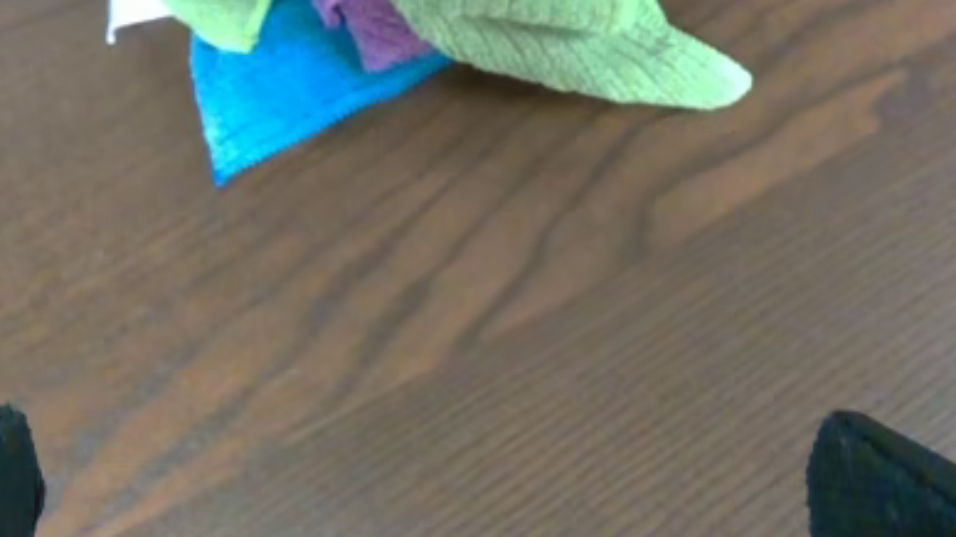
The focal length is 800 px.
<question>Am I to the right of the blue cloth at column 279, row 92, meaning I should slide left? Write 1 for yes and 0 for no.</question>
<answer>1</answer>
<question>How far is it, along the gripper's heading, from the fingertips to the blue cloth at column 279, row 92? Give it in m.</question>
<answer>0.205</answer>
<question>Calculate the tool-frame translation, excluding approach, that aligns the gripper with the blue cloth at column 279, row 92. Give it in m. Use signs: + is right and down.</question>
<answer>[-0.049, 0.021]</answer>
